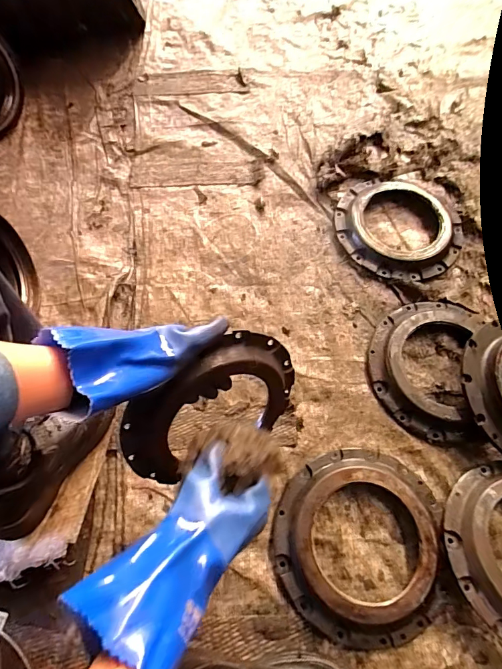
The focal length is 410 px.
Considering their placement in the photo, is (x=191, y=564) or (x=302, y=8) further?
(x=302, y=8)

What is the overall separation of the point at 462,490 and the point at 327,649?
289mm

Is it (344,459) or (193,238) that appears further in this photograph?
(193,238)

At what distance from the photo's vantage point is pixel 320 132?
88.5 centimetres

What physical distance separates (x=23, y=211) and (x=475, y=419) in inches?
34.94

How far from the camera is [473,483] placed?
606 mm

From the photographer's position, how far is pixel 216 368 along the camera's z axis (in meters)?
0.48

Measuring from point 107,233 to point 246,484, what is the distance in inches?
22.79

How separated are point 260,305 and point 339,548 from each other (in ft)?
1.33

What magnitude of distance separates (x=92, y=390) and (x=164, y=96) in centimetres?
81.9

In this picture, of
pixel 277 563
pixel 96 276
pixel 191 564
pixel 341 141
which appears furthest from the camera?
pixel 341 141

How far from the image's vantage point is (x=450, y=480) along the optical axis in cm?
62.2

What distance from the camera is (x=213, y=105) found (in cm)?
90.6

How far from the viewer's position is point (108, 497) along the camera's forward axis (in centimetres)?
60.8

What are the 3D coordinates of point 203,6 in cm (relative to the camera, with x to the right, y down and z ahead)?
(-12.0, -82.2, 102.1)

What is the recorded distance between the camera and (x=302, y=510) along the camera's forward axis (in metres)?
0.58

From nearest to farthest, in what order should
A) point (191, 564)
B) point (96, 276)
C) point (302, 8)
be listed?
point (191, 564), point (96, 276), point (302, 8)

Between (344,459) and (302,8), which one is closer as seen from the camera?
(344,459)

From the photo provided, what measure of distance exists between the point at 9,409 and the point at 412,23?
4.009 ft

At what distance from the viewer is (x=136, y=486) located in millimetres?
613

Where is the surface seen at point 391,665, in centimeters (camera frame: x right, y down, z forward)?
(18.2, 42.9, 52.7)

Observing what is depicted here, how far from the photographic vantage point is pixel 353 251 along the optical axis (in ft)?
2.51

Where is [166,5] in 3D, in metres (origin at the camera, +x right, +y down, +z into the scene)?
(-0.206, -0.806, 0.999)
